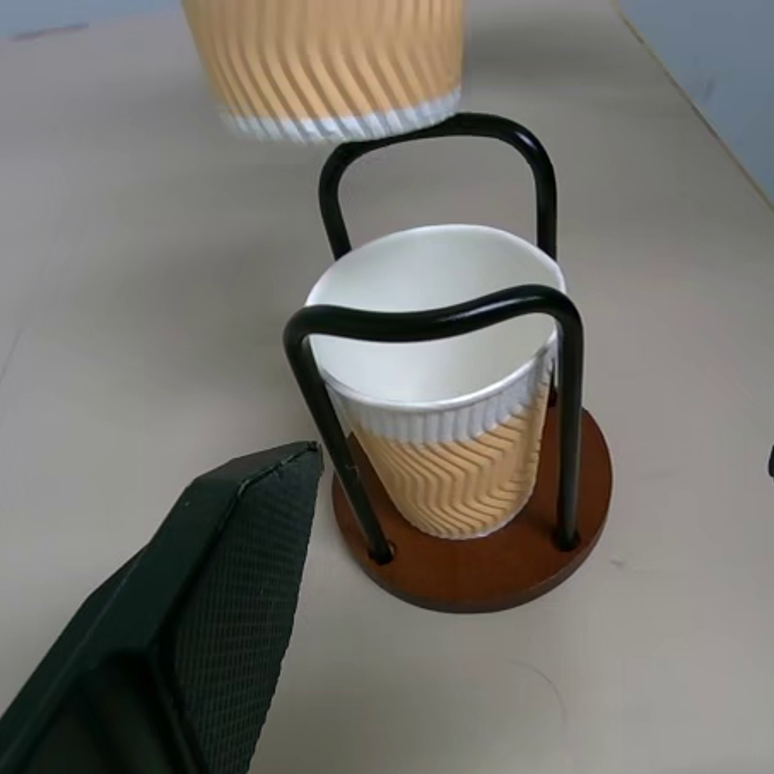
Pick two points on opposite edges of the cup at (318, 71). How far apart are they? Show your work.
Real span ≈ 5.4 cm
Endpoints: (205, 71), (460, 71)
Apparent span = 460 - 205 = 255 px
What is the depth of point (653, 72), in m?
0.444
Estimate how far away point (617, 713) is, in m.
0.209
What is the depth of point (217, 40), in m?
0.131
